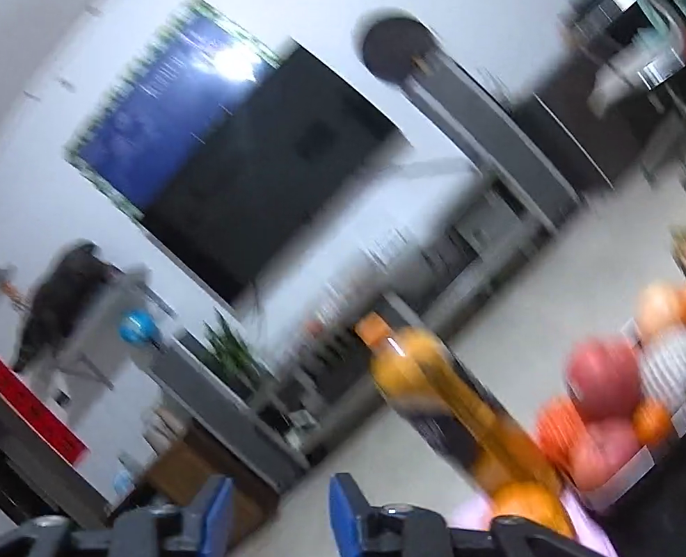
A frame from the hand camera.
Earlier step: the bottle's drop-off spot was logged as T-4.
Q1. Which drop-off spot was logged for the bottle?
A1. Spot T-4

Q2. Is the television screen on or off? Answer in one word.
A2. Off

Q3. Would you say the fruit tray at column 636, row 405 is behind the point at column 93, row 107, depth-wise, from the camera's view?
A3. No.

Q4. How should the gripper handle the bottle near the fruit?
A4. Grip it firmly around the body and keep it upright, taking care not to knock the fruit beside it.

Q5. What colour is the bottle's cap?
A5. Orange

